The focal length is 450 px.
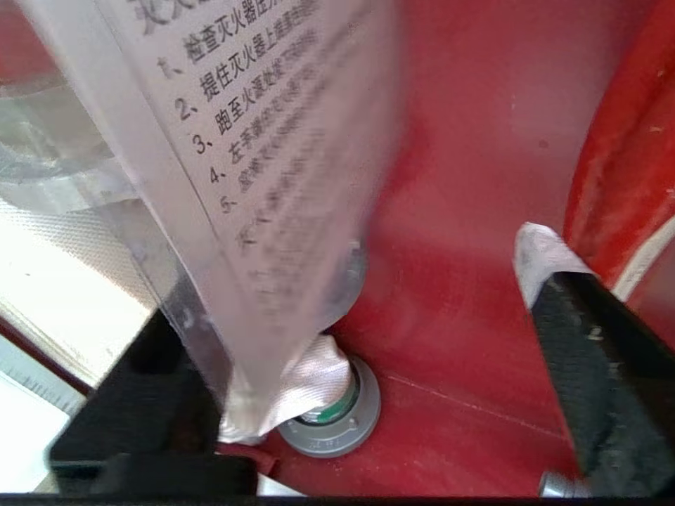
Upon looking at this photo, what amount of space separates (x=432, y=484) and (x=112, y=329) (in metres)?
0.298

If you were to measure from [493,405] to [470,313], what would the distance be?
14.1 centimetres

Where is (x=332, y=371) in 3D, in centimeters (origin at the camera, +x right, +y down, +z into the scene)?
(-0.4, 10.3, 39.7)

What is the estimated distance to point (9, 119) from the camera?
0.552 feet

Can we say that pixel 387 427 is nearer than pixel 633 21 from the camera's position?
No

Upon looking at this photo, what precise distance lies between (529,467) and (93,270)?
0.383 m

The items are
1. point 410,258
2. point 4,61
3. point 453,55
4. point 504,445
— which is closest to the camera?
point 4,61

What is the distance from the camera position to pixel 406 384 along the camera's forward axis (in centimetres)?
46.4

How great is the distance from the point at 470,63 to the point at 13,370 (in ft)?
1.314

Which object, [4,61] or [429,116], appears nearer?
[4,61]

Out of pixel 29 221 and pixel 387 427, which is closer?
pixel 29 221

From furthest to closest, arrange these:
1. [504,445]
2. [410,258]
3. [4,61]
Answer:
[504,445]
[410,258]
[4,61]

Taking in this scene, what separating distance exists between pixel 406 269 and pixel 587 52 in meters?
0.185

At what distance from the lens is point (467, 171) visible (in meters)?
0.244

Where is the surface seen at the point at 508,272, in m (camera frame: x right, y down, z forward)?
(0.110, 0.012, 0.288)

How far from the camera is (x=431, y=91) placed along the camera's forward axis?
217mm

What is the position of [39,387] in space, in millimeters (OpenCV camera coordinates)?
(-252, 114, 388)

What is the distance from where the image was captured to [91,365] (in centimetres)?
39.2

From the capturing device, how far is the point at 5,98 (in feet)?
0.535

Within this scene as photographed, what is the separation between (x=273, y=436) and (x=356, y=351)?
0.115 metres

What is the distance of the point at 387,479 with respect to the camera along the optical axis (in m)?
0.410

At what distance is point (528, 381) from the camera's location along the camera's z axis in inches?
14.68

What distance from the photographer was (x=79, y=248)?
24.3cm
